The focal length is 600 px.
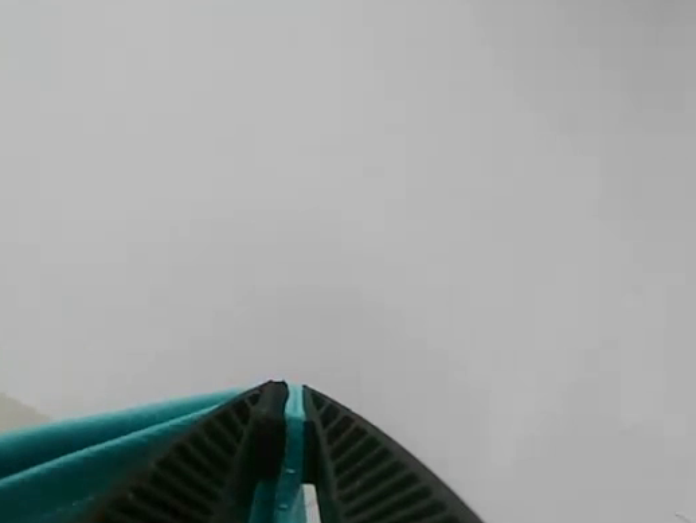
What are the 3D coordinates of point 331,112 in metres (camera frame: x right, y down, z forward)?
(-0.009, -0.081, 0.334)

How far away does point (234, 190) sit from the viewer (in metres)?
0.32

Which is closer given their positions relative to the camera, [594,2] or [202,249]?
[202,249]

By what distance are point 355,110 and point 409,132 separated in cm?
3.2

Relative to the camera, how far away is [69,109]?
309 millimetres

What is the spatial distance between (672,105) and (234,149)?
0.26 m

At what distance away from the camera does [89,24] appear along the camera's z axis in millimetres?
321

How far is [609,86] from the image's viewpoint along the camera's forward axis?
0.36 metres

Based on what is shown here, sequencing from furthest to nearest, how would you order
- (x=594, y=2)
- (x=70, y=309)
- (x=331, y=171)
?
(x=594, y=2) → (x=331, y=171) → (x=70, y=309)

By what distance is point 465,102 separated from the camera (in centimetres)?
34.8

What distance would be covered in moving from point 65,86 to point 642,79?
1.066 feet

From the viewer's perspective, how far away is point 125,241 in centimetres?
30.0

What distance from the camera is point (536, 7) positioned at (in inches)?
14.48

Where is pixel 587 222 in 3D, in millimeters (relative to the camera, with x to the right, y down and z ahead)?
(135, -22, 347)

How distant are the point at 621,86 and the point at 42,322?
0.34 metres

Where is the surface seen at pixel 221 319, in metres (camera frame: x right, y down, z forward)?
(-0.063, 0.029, 0.299)

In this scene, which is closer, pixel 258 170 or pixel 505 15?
pixel 258 170

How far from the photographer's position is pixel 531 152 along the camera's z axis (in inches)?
13.77

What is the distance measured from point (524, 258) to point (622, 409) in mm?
95

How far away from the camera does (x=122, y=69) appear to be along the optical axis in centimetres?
31.9

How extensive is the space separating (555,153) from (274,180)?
0.16m

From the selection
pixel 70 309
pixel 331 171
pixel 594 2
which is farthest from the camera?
pixel 594 2

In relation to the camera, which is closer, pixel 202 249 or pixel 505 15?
pixel 202 249
